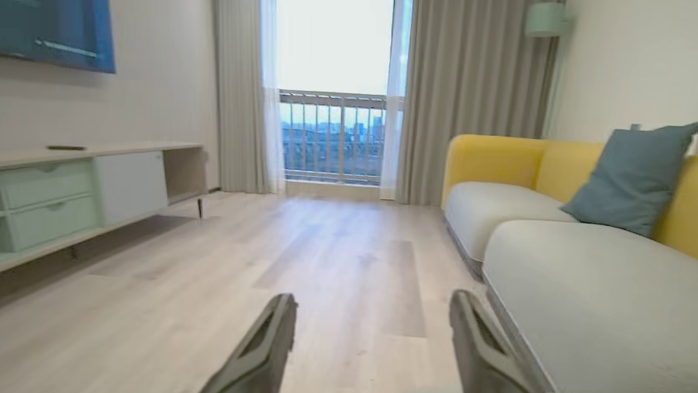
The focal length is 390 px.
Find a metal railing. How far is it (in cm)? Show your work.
Position in the image: (333, 119)
Edge pixels: (328, 182), (333, 93)
Apparent span = √((333 − 328)² + (182 − 93)²) = 89 px
True span ≈ 88.3 cm
Distance from the camera = focal length × true span / apparent span = 390 × 88.3 / 89 = 386.9 cm
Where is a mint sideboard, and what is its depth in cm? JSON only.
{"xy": [46, 197], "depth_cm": 141.2}
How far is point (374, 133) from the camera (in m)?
3.939
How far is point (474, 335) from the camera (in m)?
0.093
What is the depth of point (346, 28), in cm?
368.5
